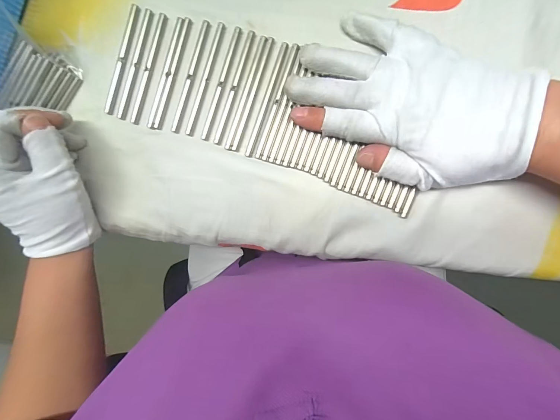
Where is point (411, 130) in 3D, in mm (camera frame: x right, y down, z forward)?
(86, -52, 185)

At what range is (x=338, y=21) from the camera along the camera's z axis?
0.219 m

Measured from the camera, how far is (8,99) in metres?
0.253

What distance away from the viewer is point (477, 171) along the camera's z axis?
7.10 inches

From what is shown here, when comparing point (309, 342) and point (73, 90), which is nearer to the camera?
point (309, 342)

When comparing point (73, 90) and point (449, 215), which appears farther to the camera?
point (73, 90)

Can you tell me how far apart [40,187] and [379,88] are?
0.811 ft

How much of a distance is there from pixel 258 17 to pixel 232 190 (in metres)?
0.141

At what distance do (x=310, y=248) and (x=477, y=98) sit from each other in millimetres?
150

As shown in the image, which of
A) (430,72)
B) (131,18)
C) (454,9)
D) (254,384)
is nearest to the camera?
(254,384)

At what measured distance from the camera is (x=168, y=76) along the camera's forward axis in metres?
0.237

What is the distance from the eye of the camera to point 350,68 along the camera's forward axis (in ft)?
0.660

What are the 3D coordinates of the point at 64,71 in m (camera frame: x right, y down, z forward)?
(-0.182, -0.117, 0.240)

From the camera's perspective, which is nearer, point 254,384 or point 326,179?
point 254,384

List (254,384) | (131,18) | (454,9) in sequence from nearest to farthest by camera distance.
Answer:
(254,384) → (454,9) → (131,18)

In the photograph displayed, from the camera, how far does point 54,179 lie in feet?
0.675

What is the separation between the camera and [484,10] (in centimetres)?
20.2

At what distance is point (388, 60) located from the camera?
0.193 metres

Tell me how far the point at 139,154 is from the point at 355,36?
0.201m

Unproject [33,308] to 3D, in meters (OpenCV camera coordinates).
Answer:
(-0.195, 0.078, 0.224)

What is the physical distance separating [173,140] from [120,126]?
0.050 m

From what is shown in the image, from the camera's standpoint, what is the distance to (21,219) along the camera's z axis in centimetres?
20.9

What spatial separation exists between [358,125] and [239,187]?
10.5cm
